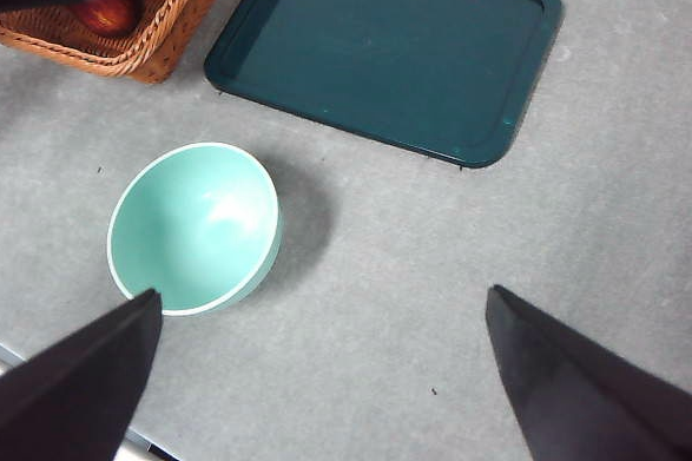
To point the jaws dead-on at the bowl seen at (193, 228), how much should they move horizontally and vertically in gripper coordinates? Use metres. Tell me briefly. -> Move 0.099 m to the left and 0.110 m down.
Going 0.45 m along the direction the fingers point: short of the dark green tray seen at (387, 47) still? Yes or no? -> No
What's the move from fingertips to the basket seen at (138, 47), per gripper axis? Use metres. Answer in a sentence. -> Relative to the gripper's fingertips, the basket is positioned 0.145 m to the left, 0.015 m up and 0.322 m forward.
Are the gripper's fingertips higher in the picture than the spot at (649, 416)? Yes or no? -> Yes.
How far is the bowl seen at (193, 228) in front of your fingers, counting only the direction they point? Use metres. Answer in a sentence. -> The forward offset of the bowl from the gripper's fingertips along the tool axis is 0.257 m.
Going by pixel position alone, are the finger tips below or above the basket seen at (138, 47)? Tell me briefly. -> The finger tips appear below the basket seen at (138, 47) in the frame.
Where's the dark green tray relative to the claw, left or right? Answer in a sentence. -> From the hand's current position, the dark green tray is to the right.
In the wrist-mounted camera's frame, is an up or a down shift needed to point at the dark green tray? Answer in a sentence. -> To be aimed dead at the dark green tray, I should move in my camera view up.
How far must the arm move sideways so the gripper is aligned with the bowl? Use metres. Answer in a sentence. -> The lateral shift required before the jaws line up with the bowl is 0.099 m to the left.
